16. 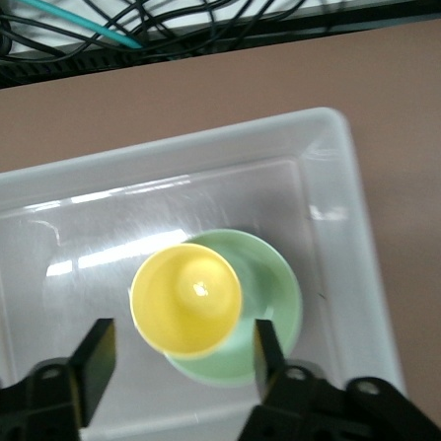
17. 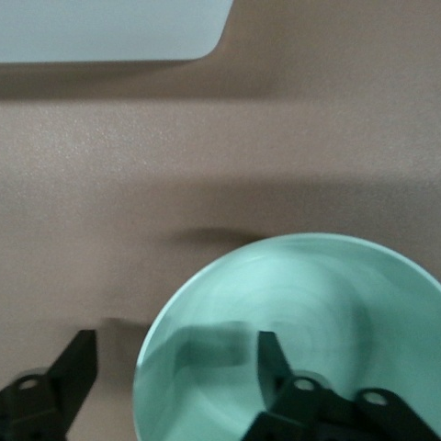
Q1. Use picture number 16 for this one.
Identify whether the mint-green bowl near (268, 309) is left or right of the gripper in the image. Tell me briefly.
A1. Confirmed: right.

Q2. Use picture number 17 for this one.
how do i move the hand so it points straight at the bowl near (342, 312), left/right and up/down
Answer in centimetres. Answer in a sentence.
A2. Shift it 7.5 centimeters to the right and 2.3 centimeters up.

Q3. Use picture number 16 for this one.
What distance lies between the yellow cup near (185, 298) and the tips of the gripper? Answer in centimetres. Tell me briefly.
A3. approx 15.0 centimeters

